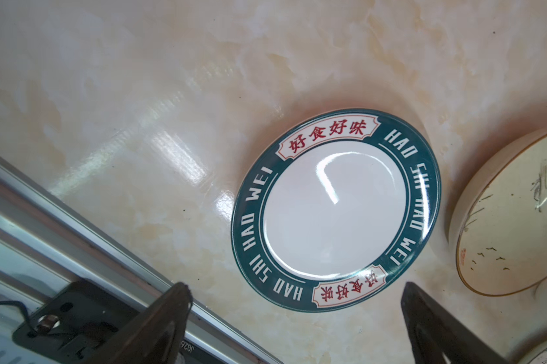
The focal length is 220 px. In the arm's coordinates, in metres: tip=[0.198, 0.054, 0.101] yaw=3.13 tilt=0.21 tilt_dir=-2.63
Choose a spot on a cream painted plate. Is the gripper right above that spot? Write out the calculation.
Cream painted plate: at (534, 203)
Spot straight below the gripper: (272, 196)
Offset right in the picture ≈ 0.280 m
Offset up in the picture ≈ -0.036 m
Picture right, in the arm's axes = (cos(yaw), sin(yaw)) = (cos(3.13), sin(3.13)) = (-1.000, 0.012)
Picture up, in the arm's axes = (-sin(yaw), cos(yaw)) = (-0.012, -1.000)
Move = offset right × picture right + offset up × picture up = 0.280 × (-1.000, 0.012) + (-0.036) × (-0.012, -1.000) = (-0.280, 0.039) m
New position = tip + move = (0.198, 0.054) + (-0.280, 0.039) = (-0.082, 0.093) m
Length of the move = √((-0.280)² + 0.039²) = 0.283 m
Lined up (within 0.02 m)? 0.283 ≥ 0.02, so no
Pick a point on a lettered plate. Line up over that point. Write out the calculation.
Lettered plate: at (337, 205)
Spot straight below the gripper: (272, 196)
Offset right in the picture ≈ 0.057 m
Offset up in the picture ≈ -0.016 m
Picture right, in the arm's axes = (cos(yaw), sin(yaw)) = (cos(3.13), sin(3.13)) = (-1.000, 0.012)
Picture up, in the arm's axes = (-sin(yaw), cos(yaw)) = (-0.012, -1.000)
Move = offset right × picture right + offset up × picture up = 0.057 × (-1.000, 0.012) + (-0.016) × (-0.012, -1.000) = (-0.057, 0.017) m
New position = tip + move = (0.198, 0.054) + (-0.057, 0.017) = (0.141, 0.071) m
Length of the move = √((-0.057)² + 0.017²) = 0.059 m
Already lined up (within 0.02 m)? 0.059 ≥ 0.02, so no
